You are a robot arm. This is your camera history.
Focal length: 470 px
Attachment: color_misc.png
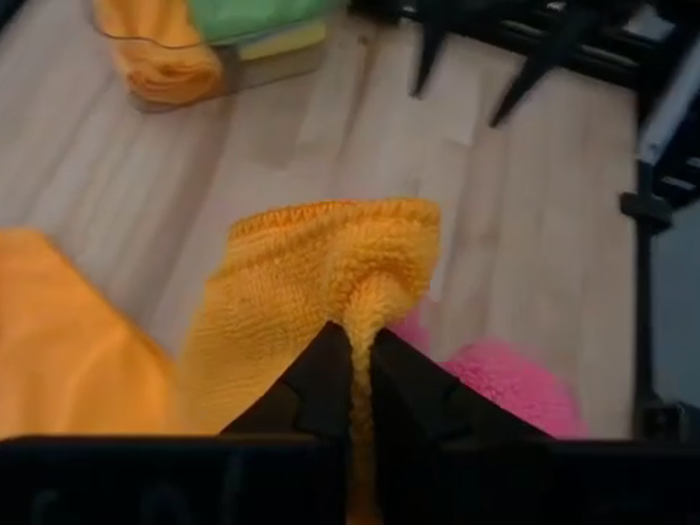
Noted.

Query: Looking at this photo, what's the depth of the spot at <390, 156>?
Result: 20.1in
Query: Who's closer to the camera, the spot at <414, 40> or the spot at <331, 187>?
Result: the spot at <331, 187>
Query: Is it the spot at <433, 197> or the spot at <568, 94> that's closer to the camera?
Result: the spot at <433, 197>
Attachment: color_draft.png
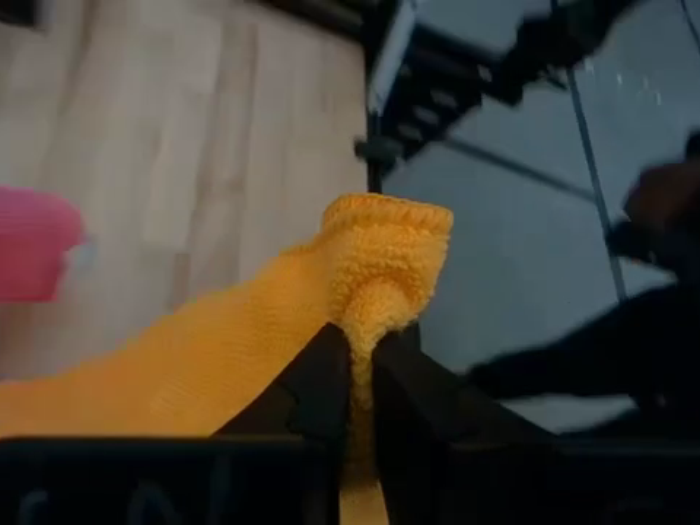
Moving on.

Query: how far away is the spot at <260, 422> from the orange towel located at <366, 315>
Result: 1.7in
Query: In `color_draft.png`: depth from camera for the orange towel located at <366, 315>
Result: 4.0in
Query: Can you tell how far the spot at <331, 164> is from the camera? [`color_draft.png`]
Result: 21.9in
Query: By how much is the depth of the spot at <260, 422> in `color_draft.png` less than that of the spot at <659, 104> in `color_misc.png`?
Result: 19.8in
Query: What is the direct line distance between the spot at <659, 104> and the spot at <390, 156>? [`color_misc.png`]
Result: 12.8in
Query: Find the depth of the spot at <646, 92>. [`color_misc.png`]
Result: 24.0in
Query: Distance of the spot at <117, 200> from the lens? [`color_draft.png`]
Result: 16.3in
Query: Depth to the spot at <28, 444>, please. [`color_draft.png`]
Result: 1.3in
